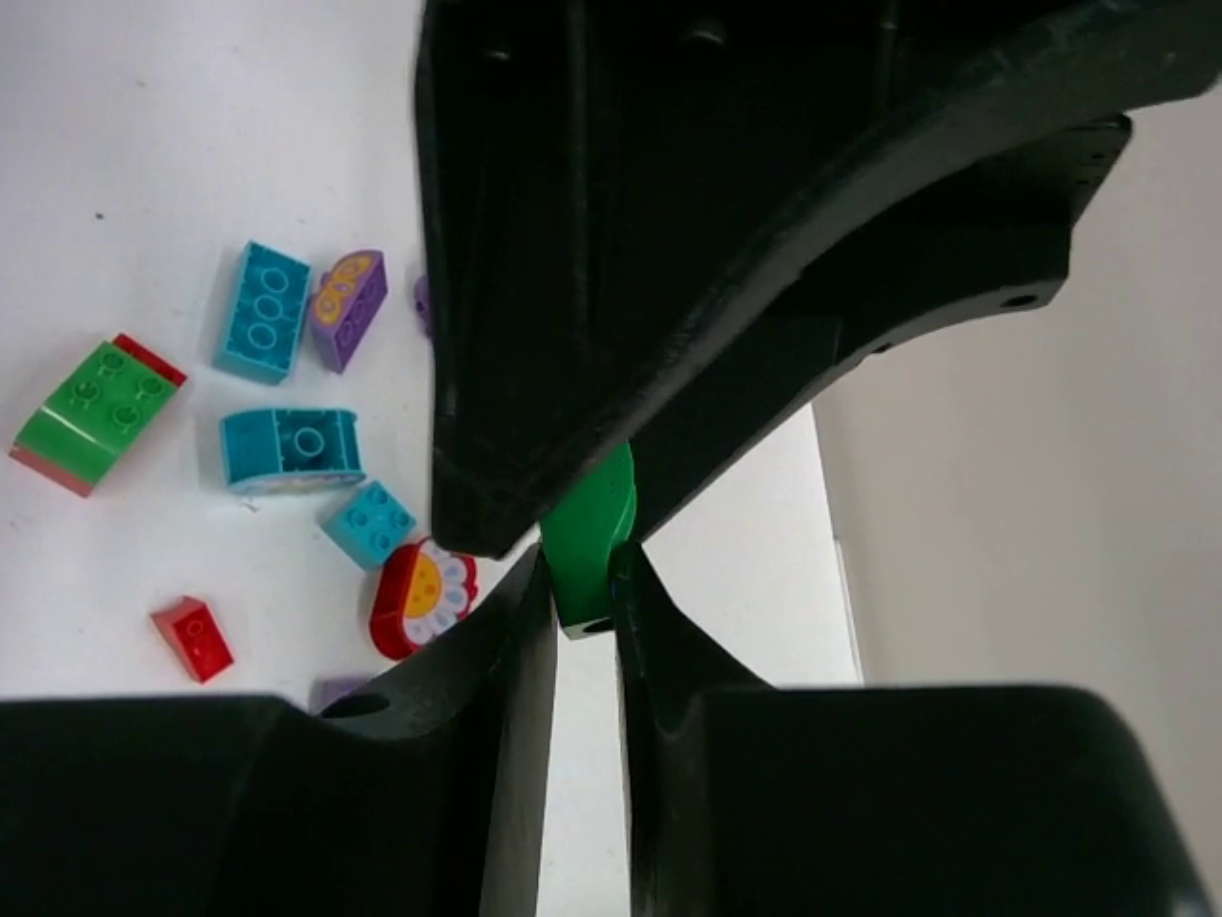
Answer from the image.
- Is the x-value of the purple brick at 350,295 larger than that of the green lego at 592,520 in the image?
- no
- Making a collage where they overlap and the real depth order is kept, which of the purple brick at 350,295 or the green lego at 592,520 goes in front?
- the green lego
- Tap the green brick at 96,415 on its left side, camera view. Does the green brick at 96,415 end up farther or closer, relative to the purple brick at 350,295?
- closer
- Suppose the green brick at 96,415 is rotated so it points at the green lego at 592,520. Does it then point left or right in the camera's view?
- right
- A helper must lay a rope straight from the camera to one object. Which requires the shortest rope, the green brick at 96,415 or the green lego at 592,520?
- the green lego
- Treating the image as a 2D array with row 0 at the bottom, is the purple brick at 350,295 in a lower-numbered row than the green lego at 592,520?
- no
